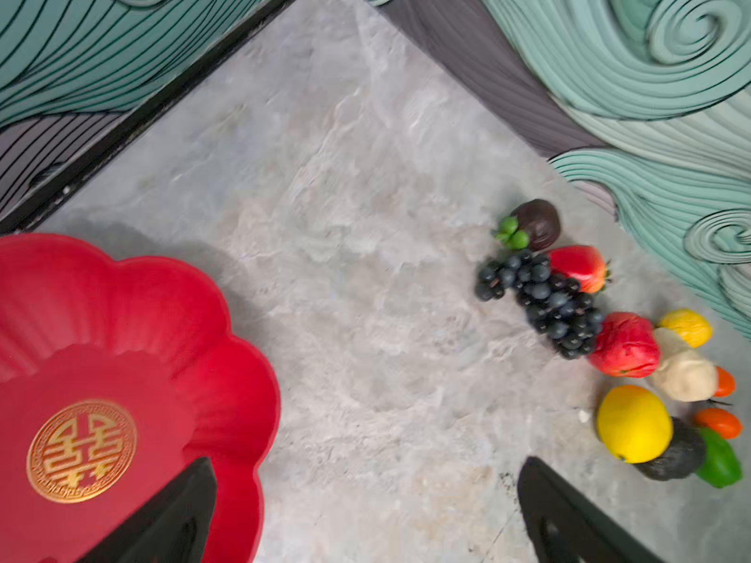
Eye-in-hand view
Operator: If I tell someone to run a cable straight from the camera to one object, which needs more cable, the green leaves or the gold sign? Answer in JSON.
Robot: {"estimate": "the green leaves"}
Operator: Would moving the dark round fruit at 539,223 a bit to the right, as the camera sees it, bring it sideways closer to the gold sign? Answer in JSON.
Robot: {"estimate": "no"}
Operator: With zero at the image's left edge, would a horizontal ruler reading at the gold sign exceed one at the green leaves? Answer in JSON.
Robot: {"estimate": "no"}
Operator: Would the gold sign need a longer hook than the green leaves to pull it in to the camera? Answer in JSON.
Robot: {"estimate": "no"}
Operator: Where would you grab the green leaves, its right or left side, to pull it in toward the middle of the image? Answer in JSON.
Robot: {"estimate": "left"}
